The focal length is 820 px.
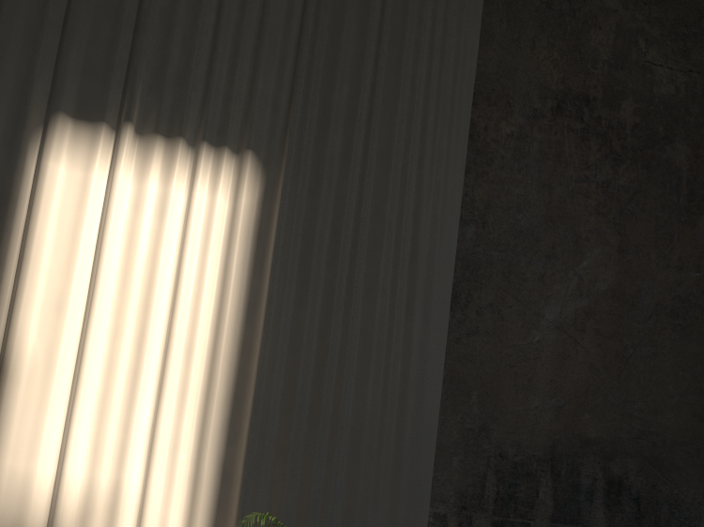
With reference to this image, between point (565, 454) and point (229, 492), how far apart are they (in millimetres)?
3017

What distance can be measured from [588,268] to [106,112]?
450 cm

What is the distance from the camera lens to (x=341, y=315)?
277 inches

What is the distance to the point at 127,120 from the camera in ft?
23.1

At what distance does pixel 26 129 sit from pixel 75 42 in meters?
0.87

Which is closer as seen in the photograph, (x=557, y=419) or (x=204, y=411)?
(x=204, y=411)

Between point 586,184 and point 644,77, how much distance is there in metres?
1.31

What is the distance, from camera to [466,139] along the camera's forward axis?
25.3ft

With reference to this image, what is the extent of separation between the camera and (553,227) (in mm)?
7827

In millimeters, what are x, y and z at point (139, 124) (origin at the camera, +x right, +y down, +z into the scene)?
(-1801, -1165, 7178)

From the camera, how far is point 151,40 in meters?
7.38

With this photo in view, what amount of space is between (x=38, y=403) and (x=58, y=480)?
0.63 m

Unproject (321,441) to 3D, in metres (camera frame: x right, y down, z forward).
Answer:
(-0.25, 1.47, 6.69)

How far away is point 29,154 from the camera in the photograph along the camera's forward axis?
22.7 feet

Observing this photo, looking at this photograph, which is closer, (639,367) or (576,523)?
(576,523)

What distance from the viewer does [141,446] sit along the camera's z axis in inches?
255

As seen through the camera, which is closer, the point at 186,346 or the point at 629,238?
the point at 186,346

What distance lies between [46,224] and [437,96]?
11.8 ft

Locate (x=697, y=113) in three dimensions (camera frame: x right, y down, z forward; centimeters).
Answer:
(340, -145, 845)

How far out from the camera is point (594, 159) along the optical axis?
809cm

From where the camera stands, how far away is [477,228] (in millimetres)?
7675

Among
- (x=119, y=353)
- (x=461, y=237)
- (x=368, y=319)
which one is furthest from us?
(x=461, y=237)

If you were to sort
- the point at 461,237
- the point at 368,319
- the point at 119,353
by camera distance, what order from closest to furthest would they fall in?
1. the point at 119,353
2. the point at 368,319
3. the point at 461,237
